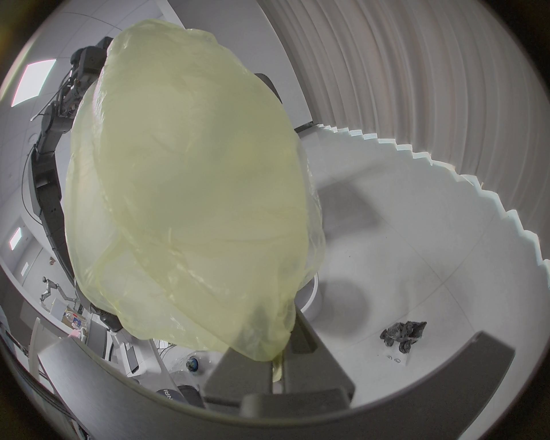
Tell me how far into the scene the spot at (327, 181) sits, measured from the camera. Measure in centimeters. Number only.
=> 104.1
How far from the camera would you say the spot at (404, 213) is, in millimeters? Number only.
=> 601
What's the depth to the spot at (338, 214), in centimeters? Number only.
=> 79.5
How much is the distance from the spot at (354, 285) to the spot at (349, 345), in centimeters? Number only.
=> 22.6
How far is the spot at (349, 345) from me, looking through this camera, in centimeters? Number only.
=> 37.7
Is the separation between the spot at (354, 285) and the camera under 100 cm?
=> Yes
